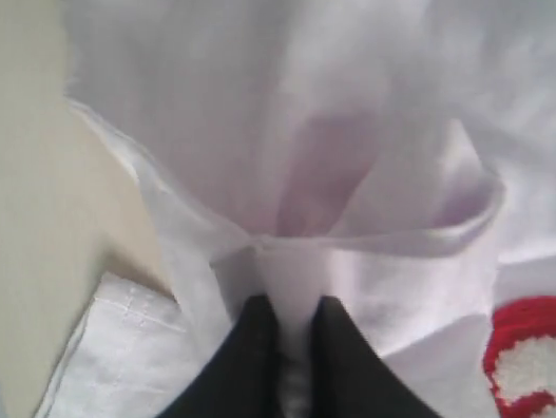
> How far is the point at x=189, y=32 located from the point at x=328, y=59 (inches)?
~2.1 inches.
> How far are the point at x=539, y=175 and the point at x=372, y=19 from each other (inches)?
~3.2 inches.
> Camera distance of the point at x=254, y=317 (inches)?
~4.1 inches.
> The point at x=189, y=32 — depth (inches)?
~7.8 inches.
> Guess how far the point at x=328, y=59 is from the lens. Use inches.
~7.4 inches.
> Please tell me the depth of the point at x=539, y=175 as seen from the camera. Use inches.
~7.3 inches.
